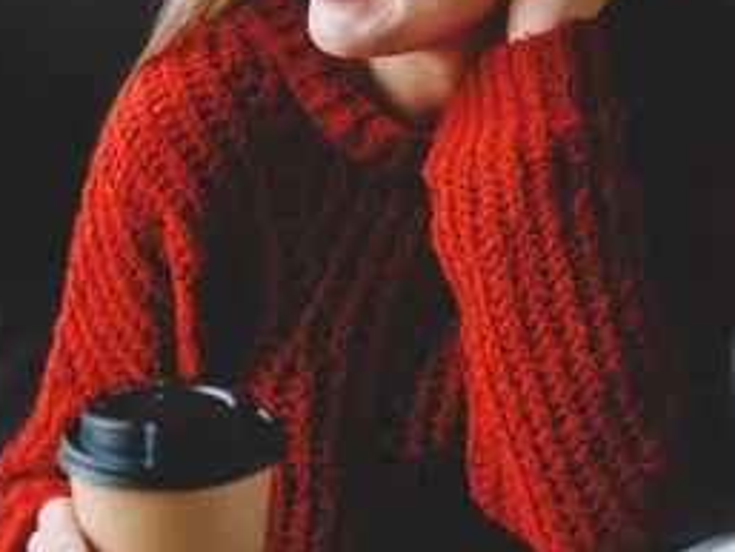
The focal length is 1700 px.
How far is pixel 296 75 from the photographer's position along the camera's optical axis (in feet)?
4.10

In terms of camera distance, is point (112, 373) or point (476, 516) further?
point (476, 516)

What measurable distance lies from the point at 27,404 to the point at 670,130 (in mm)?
778

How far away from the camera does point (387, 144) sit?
1263 mm

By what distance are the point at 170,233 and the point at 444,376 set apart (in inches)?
9.8

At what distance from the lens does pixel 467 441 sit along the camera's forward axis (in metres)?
1.26

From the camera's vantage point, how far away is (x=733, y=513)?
6.19ft

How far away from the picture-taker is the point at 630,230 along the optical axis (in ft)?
3.78

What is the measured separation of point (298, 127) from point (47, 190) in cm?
68

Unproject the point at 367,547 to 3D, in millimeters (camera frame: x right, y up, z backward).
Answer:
(0, -199, -1269)

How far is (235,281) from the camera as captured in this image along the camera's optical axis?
1.23 meters

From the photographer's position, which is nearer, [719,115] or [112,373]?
[112,373]

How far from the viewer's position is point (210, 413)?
73cm

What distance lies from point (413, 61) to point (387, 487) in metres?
0.33

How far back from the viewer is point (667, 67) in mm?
1376

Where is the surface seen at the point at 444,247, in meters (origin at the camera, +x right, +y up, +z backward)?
(0.05, 0.02, -1.18)

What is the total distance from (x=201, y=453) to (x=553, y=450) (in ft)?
1.53

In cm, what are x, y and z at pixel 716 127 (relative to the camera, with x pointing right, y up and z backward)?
(27, 12, -133)

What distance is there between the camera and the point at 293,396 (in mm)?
1226

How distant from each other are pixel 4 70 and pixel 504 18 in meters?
0.72
